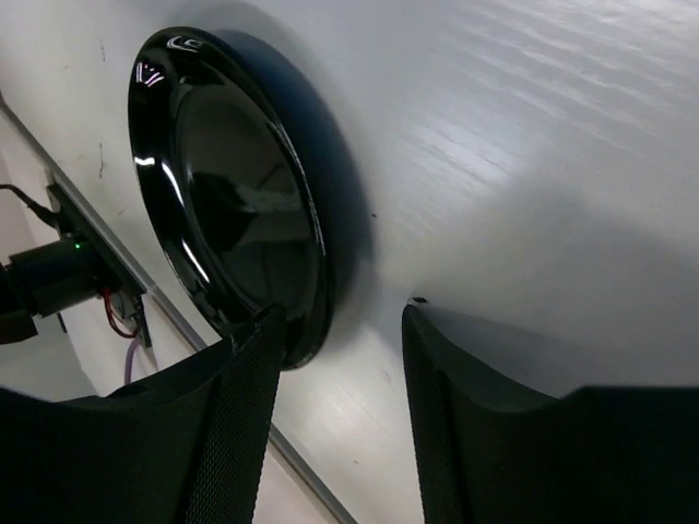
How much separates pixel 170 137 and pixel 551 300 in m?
0.183

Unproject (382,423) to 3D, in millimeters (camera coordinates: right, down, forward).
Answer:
(10, 71, 186)

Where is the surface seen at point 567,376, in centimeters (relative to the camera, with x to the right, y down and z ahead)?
(5.6, 3.2, 11.6)

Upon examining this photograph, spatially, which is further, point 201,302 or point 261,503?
point 261,503

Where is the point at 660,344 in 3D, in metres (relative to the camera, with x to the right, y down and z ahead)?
(0.068, 0.019, 0.096)

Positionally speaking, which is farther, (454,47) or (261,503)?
(261,503)

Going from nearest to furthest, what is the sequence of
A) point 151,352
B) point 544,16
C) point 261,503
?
point 544,16, point 261,503, point 151,352

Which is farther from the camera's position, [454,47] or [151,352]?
[151,352]

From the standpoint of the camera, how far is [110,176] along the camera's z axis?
312 mm

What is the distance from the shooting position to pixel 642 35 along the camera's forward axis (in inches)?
3.08

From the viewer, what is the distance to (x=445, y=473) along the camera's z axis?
7.9 cm

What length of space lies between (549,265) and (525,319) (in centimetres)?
1.8

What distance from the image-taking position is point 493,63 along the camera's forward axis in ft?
0.323

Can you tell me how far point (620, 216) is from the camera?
92 millimetres

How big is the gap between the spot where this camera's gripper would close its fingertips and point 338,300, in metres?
0.026

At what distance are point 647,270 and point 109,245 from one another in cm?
40.5

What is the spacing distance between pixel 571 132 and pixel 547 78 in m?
0.013

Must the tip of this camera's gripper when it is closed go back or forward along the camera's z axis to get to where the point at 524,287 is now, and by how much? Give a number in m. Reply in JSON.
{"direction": "back", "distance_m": 0.035}

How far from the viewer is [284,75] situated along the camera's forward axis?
14.7 centimetres

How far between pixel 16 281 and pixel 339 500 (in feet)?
1.045

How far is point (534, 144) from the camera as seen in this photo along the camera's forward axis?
99 mm

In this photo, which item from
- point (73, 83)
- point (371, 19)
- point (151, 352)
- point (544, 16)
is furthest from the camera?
point (151, 352)

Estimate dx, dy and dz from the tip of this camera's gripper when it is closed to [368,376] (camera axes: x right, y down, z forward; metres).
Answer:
(0.010, 0.030, 0.031)

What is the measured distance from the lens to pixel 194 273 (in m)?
0.235

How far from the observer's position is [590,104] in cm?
8.8

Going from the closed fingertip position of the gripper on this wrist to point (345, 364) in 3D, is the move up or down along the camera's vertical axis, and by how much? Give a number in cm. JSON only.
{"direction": "down", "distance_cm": 2.7}

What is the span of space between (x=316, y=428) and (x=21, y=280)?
0.980ft
